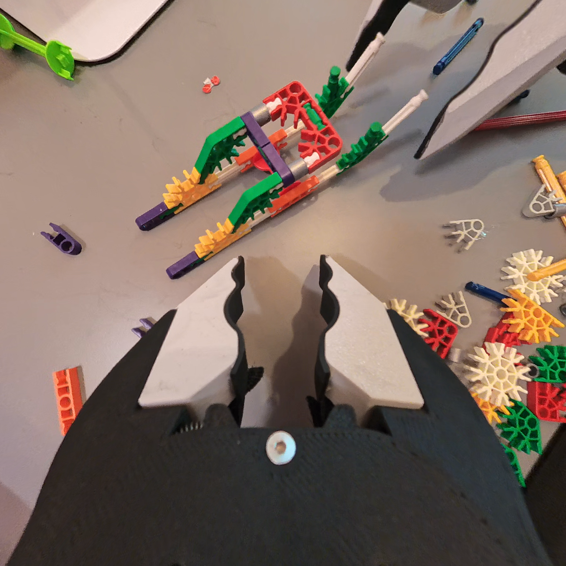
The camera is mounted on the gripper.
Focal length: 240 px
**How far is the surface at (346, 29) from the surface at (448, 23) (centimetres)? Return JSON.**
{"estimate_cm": 8.1}

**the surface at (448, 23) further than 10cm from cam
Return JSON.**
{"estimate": true}

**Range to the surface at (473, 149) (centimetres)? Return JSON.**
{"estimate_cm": 17.5}

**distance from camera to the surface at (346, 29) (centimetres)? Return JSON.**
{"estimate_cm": 18.1}

